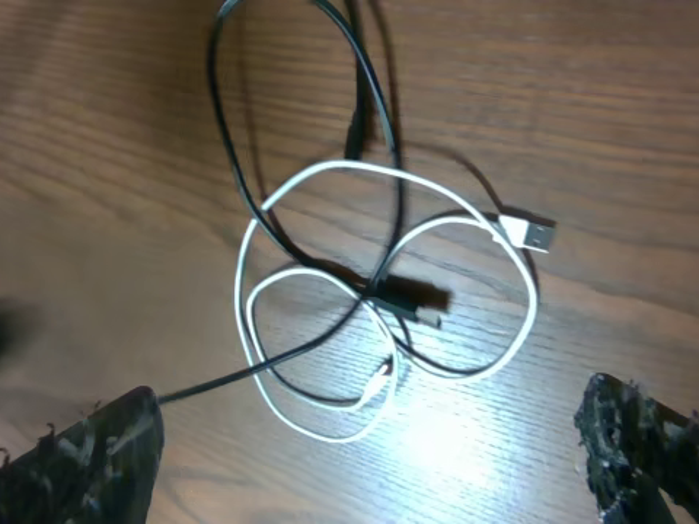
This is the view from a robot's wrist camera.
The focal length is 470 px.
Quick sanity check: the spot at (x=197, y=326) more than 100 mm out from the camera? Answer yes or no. yes
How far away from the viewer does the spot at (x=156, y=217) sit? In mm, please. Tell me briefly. Along the camera's viewing axis, the spot at (x=156, y=217) is 320 mm out.
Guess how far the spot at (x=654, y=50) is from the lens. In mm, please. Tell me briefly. The spot at (x=654, y=50) is at a depth of 190 mm.
